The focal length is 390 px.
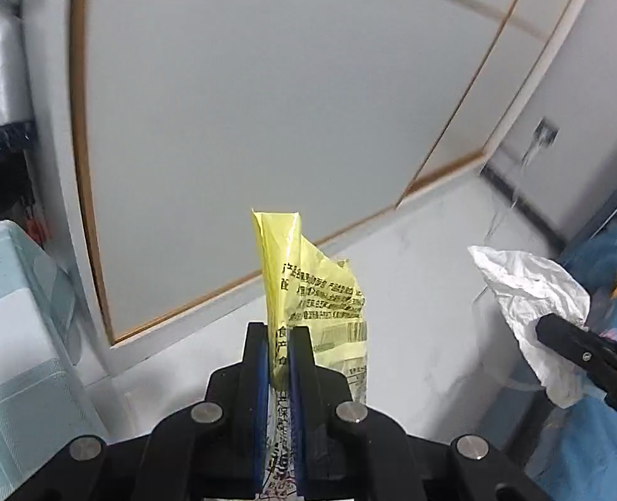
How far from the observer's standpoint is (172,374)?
665mm

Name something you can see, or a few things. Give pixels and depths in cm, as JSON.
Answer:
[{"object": "yellow snack wrapper", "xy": [313, 291], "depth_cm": 12.9}]

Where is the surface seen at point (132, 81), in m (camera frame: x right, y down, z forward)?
(-0.133, -0.130, 0.255)

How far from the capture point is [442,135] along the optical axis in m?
0.85

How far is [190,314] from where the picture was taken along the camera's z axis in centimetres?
64.4

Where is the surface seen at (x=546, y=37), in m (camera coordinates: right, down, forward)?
(0.783, -0.668, 0.932)

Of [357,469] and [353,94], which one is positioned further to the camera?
[353,94]

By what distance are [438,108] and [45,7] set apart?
0.70m

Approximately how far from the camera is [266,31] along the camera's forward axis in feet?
1.00

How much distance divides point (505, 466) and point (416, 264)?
1029mm

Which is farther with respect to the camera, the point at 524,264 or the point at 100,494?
the point at 524,264

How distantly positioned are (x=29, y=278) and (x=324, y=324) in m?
0.28

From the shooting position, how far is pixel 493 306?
1050 millimetres

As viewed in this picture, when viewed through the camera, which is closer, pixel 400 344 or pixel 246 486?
pixel 246 486

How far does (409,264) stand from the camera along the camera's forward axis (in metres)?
1.04

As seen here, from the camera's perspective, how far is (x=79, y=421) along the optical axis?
0.21 meters

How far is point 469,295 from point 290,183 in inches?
28.95

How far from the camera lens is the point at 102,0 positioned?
187mm
